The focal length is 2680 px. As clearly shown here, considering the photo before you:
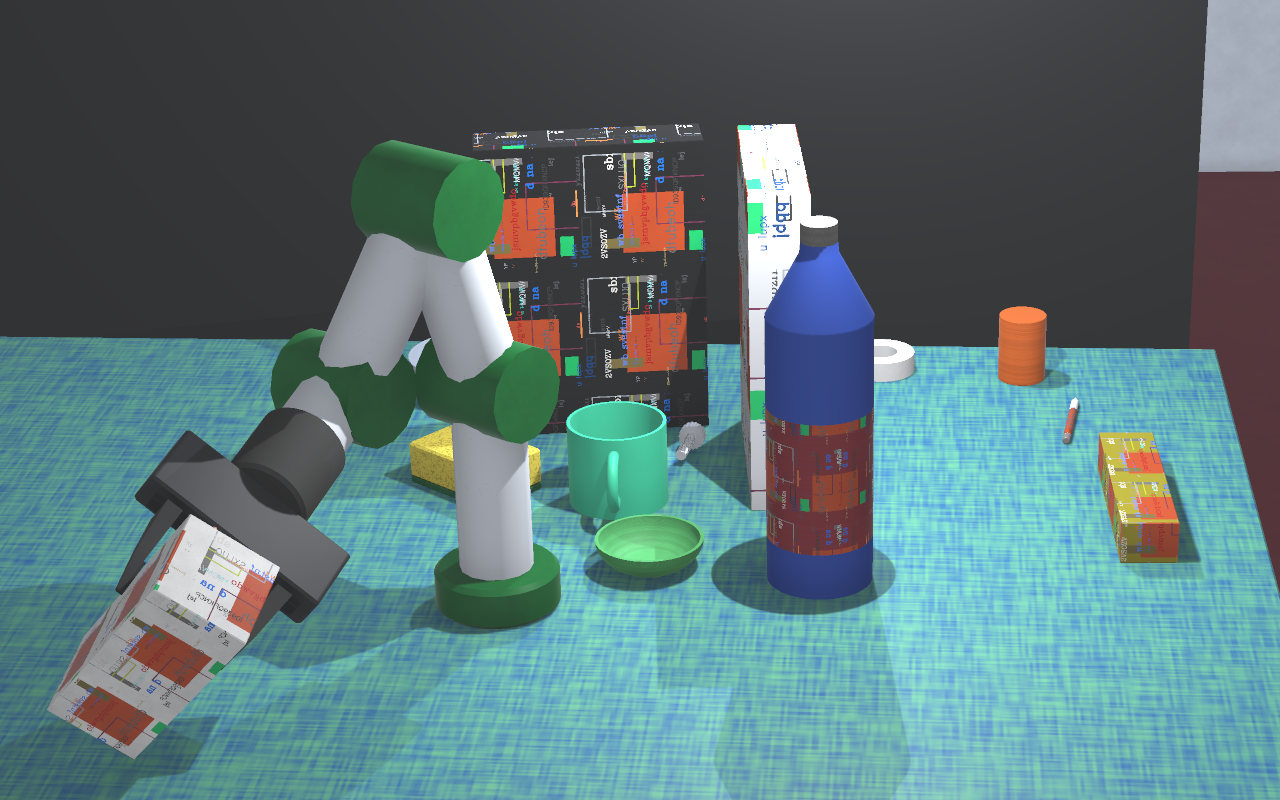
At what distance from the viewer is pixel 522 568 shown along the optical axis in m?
2.17

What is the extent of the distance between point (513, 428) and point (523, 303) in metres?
0.39

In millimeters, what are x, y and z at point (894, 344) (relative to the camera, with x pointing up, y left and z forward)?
(55, -252, 2656)

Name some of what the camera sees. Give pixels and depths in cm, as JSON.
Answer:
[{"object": "box", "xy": [606, 262], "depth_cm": 246.0}, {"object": "bottle", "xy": [819, 423], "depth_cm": 213.2}]

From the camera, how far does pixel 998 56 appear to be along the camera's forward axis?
292.3cm

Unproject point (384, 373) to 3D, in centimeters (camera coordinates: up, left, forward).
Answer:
(2.1, 19.9, 208.6)

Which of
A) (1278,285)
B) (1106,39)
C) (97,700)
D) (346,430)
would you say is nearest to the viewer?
(97,700)

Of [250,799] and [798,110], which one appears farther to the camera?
[798,110]

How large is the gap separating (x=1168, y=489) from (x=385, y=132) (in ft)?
3.65

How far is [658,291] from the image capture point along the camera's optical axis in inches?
97.41

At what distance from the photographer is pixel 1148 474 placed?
2.31 meters

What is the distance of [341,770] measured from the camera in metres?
1.96

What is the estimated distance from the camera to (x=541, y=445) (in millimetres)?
2498

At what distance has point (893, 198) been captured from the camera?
299.8 cm

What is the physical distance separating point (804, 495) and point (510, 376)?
26.3cm

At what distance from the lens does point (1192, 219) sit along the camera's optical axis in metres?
2.97

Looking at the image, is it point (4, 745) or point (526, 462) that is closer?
point (4, 745)

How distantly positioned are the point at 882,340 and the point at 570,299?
0.36 meters
